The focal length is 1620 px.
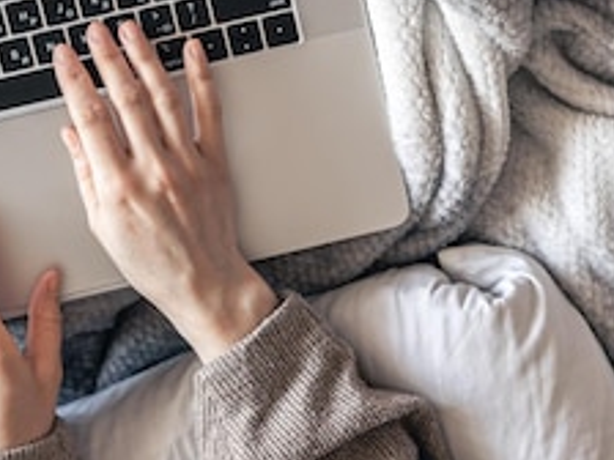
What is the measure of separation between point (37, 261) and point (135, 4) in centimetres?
17

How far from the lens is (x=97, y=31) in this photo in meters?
0.92

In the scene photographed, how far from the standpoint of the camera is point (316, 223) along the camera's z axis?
0.98 metres

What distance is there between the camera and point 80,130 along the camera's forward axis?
0.93m

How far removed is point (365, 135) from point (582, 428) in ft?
0.72

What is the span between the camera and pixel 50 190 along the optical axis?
0.95 meters

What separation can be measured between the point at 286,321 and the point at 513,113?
204 millimetres

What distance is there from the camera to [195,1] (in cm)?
93

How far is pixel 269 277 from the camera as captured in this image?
103 cm

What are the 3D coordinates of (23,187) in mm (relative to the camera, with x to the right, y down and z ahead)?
(-167, -25, 946)

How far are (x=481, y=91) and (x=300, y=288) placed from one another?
17 cm

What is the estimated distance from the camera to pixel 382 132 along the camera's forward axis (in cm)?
97

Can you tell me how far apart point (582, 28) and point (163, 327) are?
322 mm

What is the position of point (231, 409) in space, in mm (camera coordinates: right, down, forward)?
(-44, 105, 949)

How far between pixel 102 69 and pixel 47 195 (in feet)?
0.28

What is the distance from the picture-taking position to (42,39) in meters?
0.93

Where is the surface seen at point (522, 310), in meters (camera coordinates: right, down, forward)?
(0.13, 0.05, 0.99)

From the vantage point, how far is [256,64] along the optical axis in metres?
0.94
